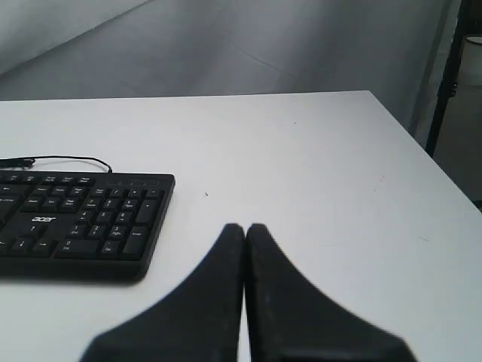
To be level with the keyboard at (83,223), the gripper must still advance 21.6 centimetres.
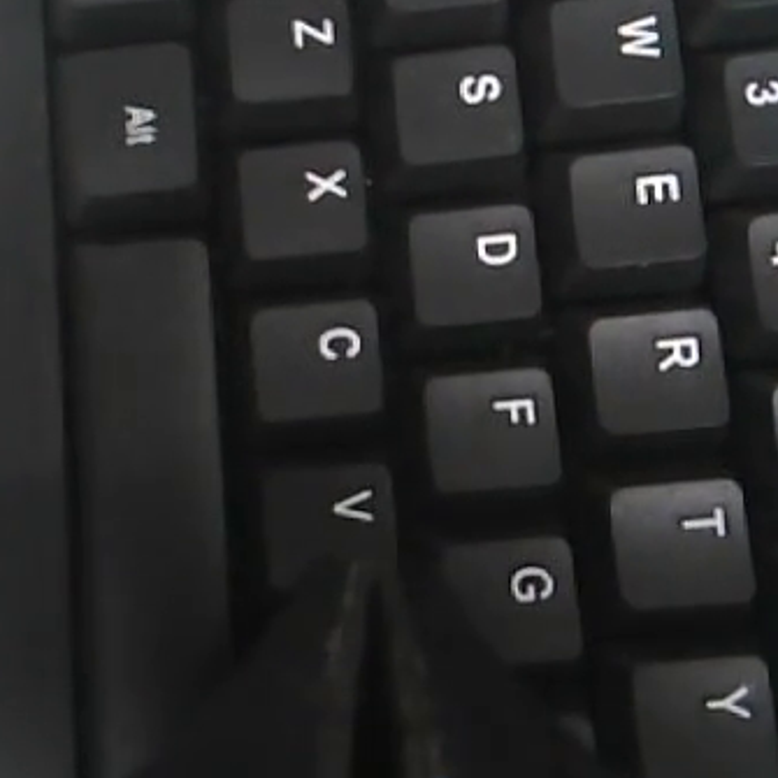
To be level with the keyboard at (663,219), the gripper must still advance 2.7 centimetres.
